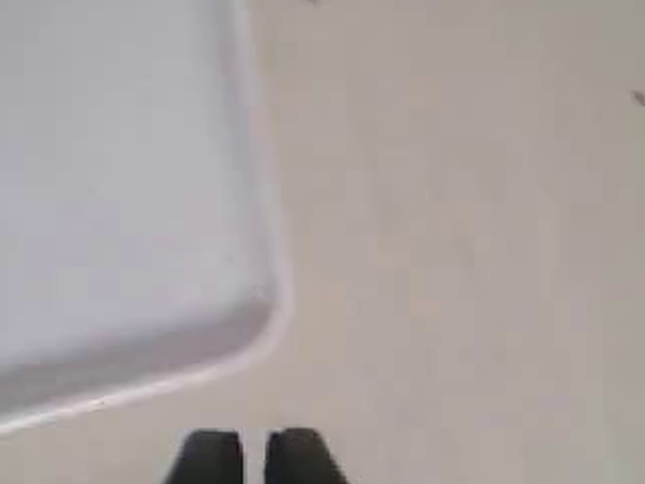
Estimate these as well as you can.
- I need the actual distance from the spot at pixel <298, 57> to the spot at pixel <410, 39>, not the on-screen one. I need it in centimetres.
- ~4.6 centimetres
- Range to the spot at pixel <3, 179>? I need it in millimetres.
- ~341 millimetres
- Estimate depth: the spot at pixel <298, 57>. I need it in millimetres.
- ~374 millimetres
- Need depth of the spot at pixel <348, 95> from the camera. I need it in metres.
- ~0.380 metres
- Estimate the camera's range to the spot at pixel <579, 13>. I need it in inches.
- ~16.1 inches
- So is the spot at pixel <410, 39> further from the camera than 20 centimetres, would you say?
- yes
